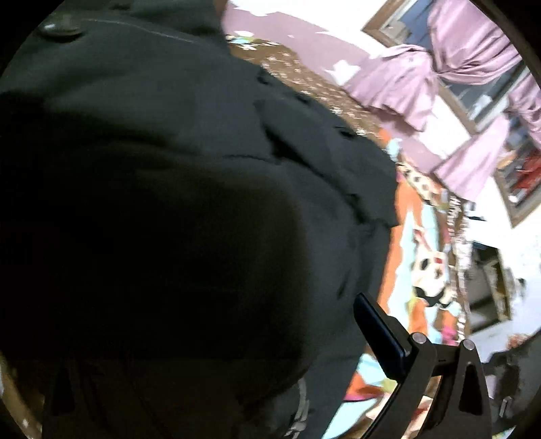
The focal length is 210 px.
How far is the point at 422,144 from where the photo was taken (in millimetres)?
902

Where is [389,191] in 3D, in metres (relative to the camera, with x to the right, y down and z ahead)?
(0.198, -0.071, 0.291)

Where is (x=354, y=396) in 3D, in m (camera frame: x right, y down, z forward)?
(0.115, 0.213, 0.193)

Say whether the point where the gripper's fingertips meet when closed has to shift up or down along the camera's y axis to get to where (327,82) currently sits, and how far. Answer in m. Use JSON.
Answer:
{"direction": "up", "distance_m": 0.846}

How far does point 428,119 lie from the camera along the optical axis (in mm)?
778

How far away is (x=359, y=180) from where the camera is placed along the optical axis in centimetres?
26.3

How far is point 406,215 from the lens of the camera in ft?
1.313

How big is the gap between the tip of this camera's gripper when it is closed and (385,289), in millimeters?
244

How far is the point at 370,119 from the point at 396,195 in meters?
0.770

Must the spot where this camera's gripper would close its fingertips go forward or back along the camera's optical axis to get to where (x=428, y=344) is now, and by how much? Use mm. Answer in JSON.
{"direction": "back", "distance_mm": 71}

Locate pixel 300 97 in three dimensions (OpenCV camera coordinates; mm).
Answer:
(71, -295, 370)

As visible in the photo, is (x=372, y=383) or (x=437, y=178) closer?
(x=372, y=383)

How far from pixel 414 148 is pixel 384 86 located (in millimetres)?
428

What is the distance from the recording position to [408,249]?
0.367 metres

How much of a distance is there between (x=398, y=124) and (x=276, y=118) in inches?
45.94

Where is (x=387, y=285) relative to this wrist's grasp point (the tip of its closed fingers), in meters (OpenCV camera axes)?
(0.190, 0.044, 0.155)

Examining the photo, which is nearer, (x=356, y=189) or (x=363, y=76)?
(x=356, y=189)

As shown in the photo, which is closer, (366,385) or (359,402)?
(359,402)

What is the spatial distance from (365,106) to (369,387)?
3.931ft

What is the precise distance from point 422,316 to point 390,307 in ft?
0.762

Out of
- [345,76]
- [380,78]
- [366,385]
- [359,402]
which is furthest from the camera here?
[345,76]

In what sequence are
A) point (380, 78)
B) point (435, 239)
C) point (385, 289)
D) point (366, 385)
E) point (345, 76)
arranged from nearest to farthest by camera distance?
point (366, 385)
point (385, 289)
point (435, 239)
point (380, 78)
point (345, 76)

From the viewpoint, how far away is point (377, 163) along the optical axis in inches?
12.79

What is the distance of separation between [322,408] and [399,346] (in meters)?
0.101

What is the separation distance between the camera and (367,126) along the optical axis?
53.9cm

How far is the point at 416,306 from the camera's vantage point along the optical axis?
386mm

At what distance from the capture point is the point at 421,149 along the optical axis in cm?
92.6
